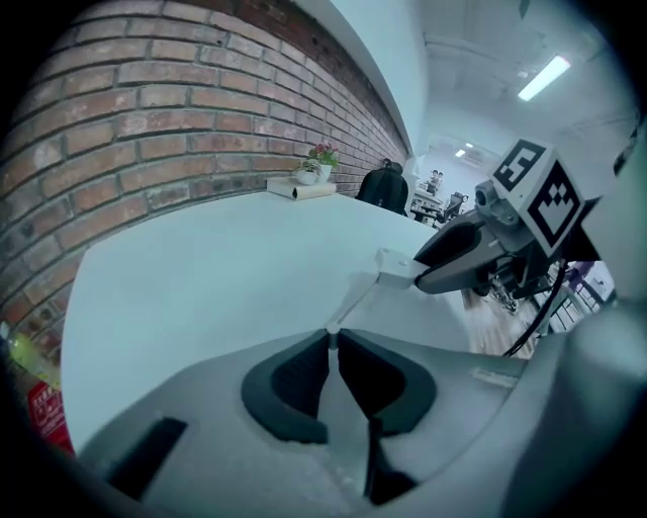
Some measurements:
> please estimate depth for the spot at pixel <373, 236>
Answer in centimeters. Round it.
~33 centimeters.
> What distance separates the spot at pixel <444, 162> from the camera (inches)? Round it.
~130 inches.
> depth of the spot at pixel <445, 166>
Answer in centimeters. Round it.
~333 centimeters.
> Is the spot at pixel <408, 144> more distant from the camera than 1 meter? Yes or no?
Yes.
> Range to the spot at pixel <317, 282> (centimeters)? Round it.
~18 centimeters.
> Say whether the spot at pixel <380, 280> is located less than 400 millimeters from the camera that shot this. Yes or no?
Yes.
